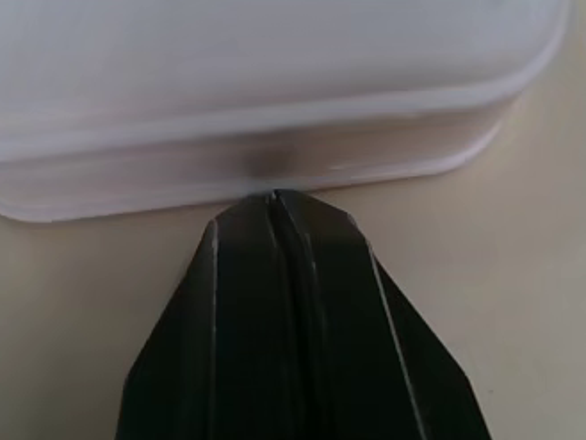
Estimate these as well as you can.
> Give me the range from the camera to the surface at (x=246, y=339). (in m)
Approximately 0.062 m.
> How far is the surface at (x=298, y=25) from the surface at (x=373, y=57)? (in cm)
1.0 cm or so.
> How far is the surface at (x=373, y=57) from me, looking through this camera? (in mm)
Looks like 84 mm.
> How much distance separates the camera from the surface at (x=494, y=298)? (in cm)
About 10.3 cm.
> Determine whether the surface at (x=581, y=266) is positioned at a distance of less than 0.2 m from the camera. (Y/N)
Y
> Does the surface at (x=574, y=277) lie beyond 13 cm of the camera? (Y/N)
N
